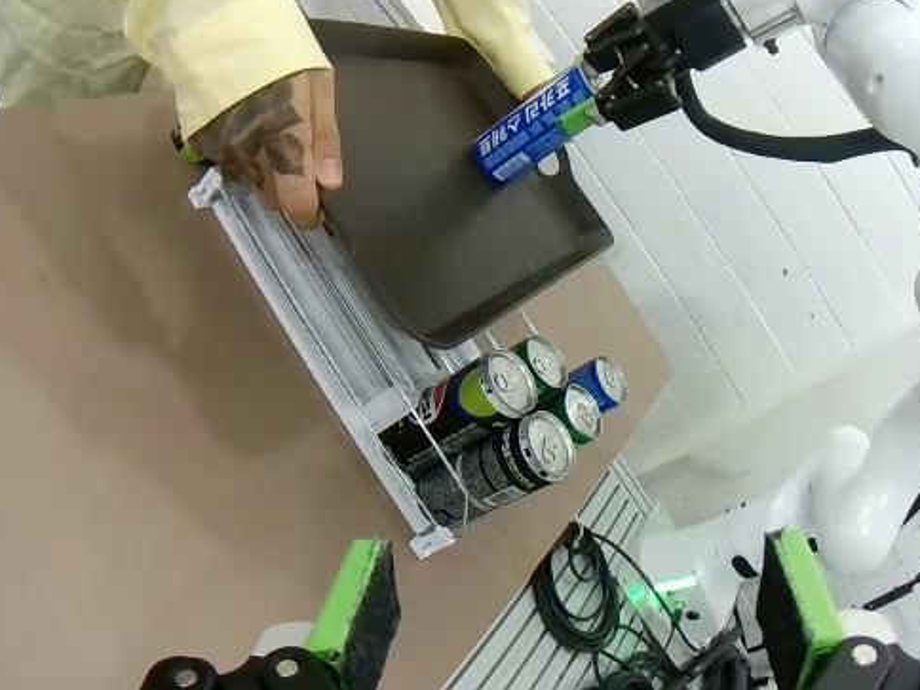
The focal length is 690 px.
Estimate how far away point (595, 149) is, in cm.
208.0
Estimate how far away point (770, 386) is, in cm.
197.3
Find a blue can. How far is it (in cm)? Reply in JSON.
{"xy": [546, 122], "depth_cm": 58.3}
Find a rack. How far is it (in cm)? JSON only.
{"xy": [373, 369], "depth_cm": 61.6}
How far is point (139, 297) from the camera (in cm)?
48.3
